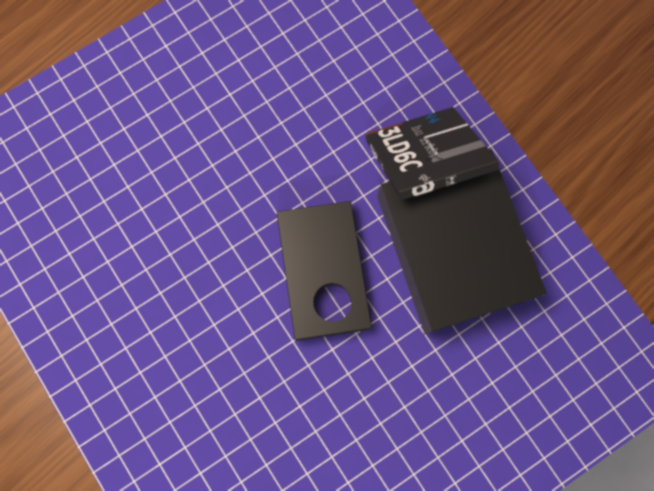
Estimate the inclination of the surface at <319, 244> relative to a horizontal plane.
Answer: 0°
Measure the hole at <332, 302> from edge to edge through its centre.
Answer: 0.025 meters
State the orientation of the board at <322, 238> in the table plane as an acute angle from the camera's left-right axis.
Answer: 81°
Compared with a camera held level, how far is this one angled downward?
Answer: 79°
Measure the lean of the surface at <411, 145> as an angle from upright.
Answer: 51°
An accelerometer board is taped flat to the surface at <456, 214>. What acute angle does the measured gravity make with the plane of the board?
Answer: 90°
